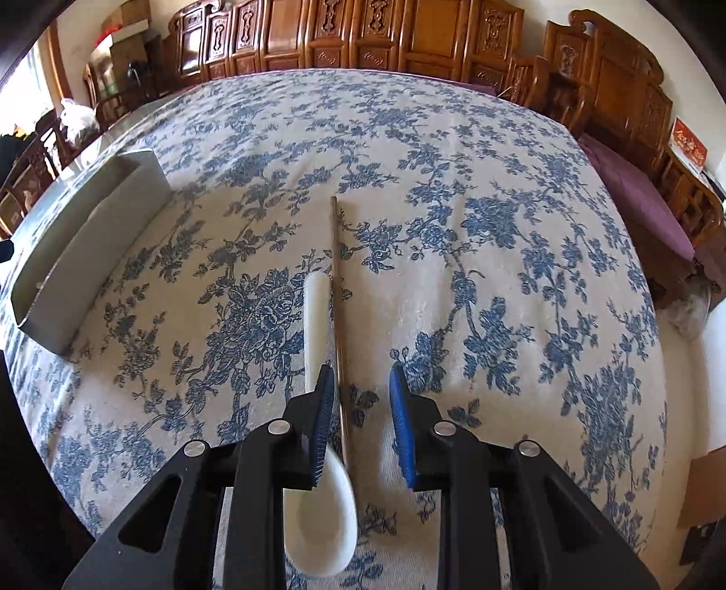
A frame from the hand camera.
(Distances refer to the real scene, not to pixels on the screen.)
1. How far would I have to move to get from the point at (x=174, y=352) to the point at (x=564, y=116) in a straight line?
93.8 cm
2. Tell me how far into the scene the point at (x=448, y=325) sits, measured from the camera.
It's roughly 15.1 cm from the lens.
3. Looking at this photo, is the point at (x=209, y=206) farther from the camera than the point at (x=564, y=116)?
No
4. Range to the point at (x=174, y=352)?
It's about 14.0 cm away.
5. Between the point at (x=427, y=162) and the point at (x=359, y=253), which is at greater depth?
The point at (x=427, y=162) is the more distant one.
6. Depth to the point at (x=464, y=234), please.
Close to 18.8 cm.
